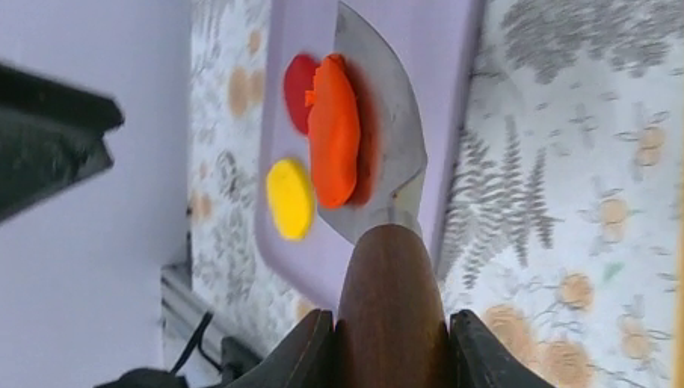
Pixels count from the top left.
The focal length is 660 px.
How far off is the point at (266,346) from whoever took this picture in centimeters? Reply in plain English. The scene depth at the point at (266,346) is 59.6cm.
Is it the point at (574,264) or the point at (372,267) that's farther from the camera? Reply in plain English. Between the point at (372,267) and the point at (574,264), the one that lies farther from the camera is the point at (574,264).
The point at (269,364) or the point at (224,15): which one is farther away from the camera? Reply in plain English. Comparing the point at (224,15) and the point at (269,364), the more distant object is the point at (224,15).
